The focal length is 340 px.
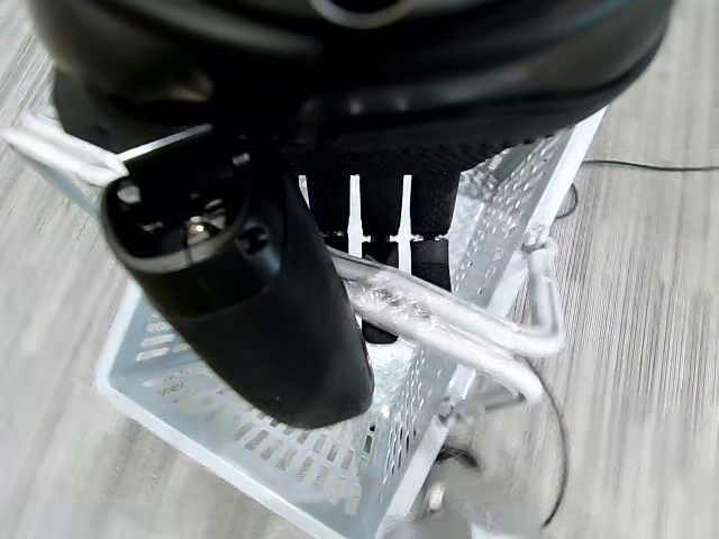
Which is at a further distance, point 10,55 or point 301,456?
point 10,55

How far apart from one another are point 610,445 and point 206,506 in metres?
0.676

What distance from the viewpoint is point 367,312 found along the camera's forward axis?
0.100 meters

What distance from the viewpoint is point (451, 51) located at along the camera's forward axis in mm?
48

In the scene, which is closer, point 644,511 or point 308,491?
point 308,491

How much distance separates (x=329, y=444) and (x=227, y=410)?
0.340 ft

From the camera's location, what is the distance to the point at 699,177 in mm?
661

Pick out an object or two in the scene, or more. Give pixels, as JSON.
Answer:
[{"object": "basket", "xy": [224, 438]}]

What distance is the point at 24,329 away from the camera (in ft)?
2.176

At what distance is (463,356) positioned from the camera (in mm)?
108

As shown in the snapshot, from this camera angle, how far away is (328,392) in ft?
0.276

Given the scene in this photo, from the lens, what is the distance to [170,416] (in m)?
0.273

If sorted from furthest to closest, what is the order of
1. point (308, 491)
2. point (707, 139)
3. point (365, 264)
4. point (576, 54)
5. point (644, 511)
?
point (707, 139)
point (644, 511)
point (308, 491)
point (365, 264)
point (576, 54)

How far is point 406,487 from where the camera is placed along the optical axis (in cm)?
22.8

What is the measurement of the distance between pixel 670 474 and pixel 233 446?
68.3 centimetres

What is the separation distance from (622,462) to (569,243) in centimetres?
38.1

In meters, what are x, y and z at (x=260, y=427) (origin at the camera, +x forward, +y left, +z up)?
(0.316, 0.092, -0.137)

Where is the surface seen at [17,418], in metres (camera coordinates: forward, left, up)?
(0.622, 0.637, -0.258)
